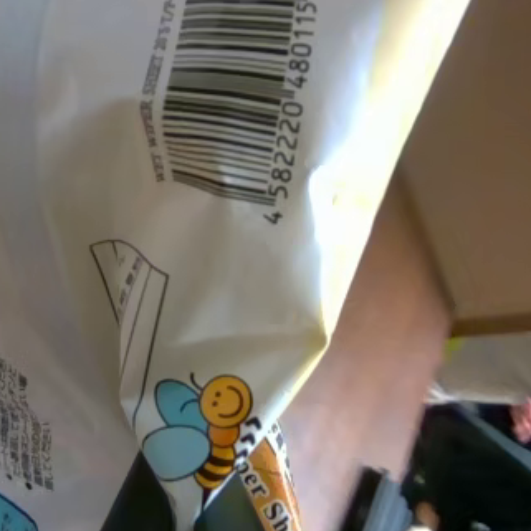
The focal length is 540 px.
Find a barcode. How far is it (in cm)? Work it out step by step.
Pixel: (225, 90)
Endpoints: (169, 80), (285, 100)
Size in pixels = √((285 - 169)² + (100 - 80)²) = 118 px
Real size ≈ 1.6 cm
Distance from the camera = focal length · real size / size in pixels = 540 · 1.6 / 118 = 7.3 cm
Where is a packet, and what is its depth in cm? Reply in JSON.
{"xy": [129, 136], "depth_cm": 7.4}
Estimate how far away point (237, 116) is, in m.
0.067
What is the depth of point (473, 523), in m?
0.256
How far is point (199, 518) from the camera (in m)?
0.071
